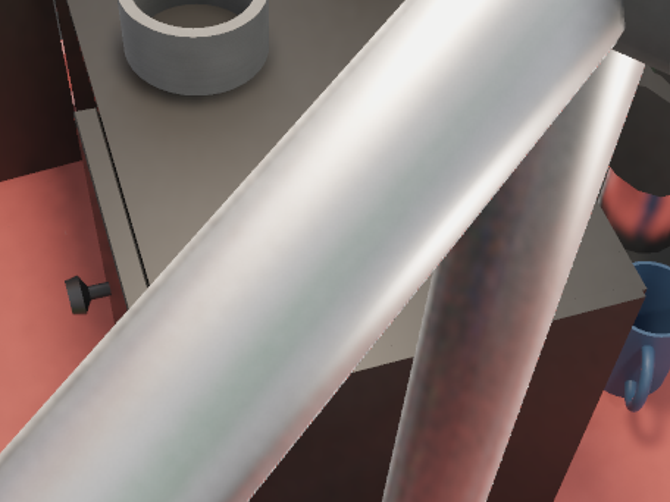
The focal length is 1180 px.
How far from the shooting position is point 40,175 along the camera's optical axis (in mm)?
1073

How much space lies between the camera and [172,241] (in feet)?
2.197

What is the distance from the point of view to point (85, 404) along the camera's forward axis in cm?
25.0

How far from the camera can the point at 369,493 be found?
75.3 centimetres

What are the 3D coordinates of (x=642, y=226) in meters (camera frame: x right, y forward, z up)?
(0.260, 0.979, 0.021)

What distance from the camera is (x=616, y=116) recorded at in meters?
0.350

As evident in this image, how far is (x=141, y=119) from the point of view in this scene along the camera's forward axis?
0.724 meters

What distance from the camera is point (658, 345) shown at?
0.892 meters

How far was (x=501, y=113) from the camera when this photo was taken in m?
0.278

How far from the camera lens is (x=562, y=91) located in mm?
291
